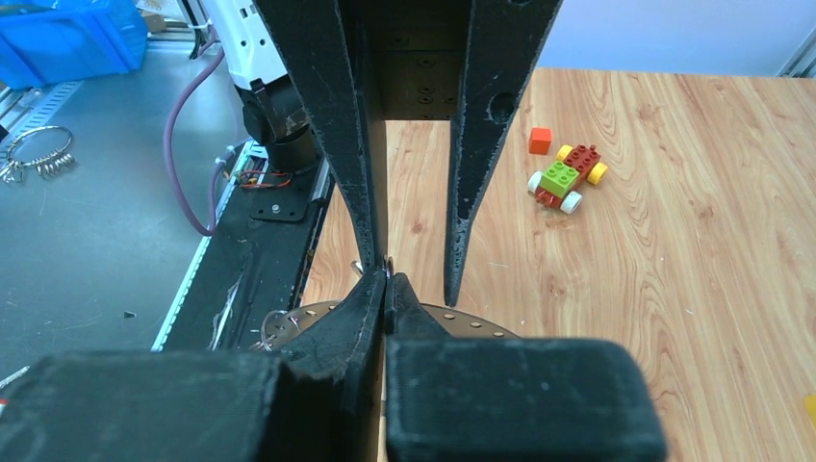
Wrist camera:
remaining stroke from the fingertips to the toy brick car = 26.7 cm
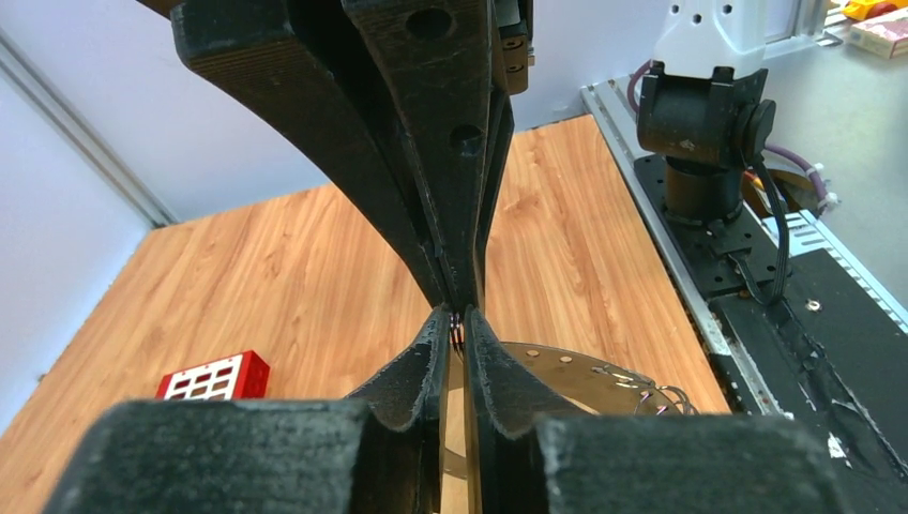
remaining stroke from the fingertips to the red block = 9.8 cm
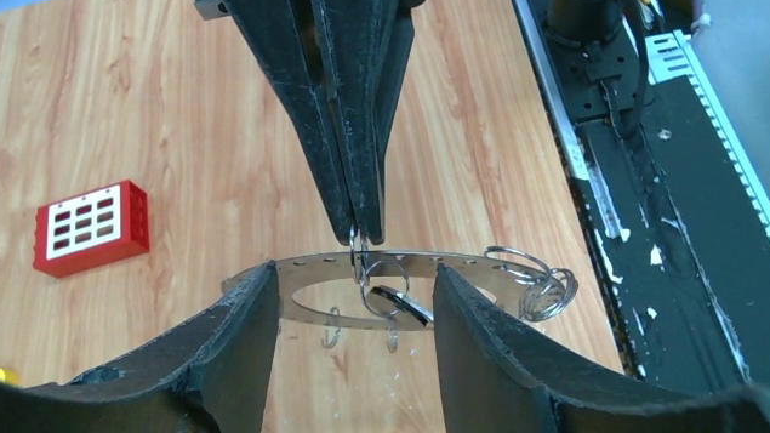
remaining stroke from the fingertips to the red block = 20.8 cm
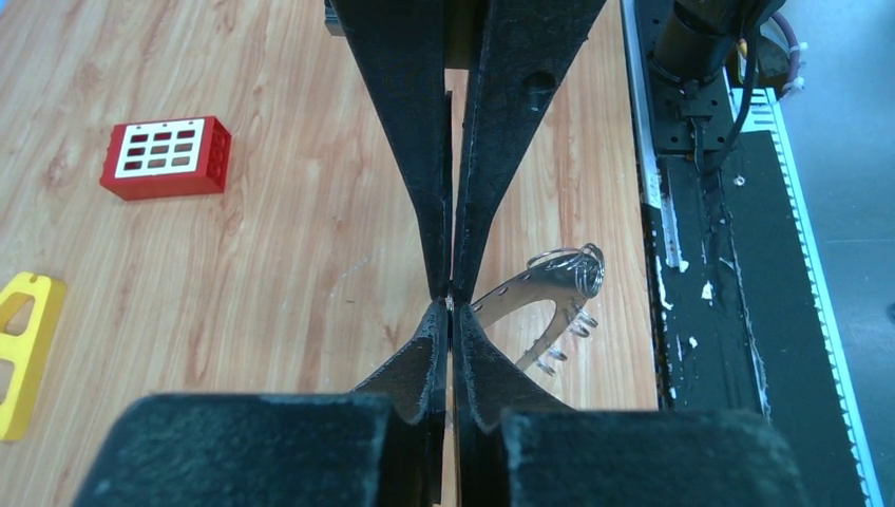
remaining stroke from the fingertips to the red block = 24.0 cm
